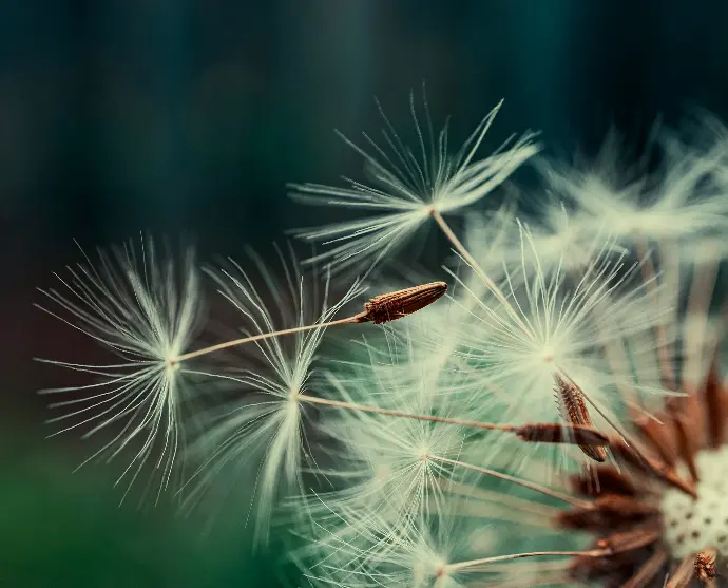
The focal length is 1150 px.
the dandelion seed at (267, 387) ↔ the brown seed at (400, 303) distance (mm) = 12
more distant: the brown seed at (400, 303) or the spot at pixel (455, 56) = spot at pixel (455, 56)
the thin stem at (407, 415) camera depth (mm) = 45
distance the spot at pixel (272, 62) to the thin stem at (407, 415) (mm) = 30
camera-to-dandelion seed at (267, 387) distance (mm) = 55
the spot at pixel (93, 451) distance from viewpoint (mm) = 64
the spot at pixel (93, 451) to the spot at pixel (455, 56) straight line (mm) = 31
